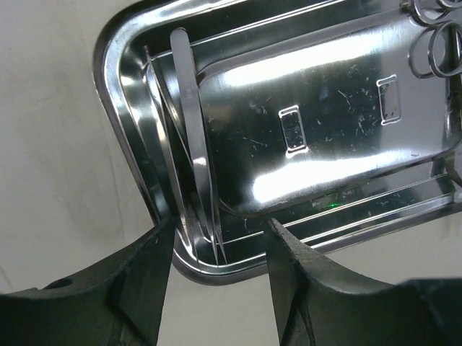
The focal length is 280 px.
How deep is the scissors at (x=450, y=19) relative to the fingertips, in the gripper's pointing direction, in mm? 83
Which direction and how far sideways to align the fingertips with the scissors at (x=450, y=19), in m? right 0.125
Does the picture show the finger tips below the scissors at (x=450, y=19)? yes
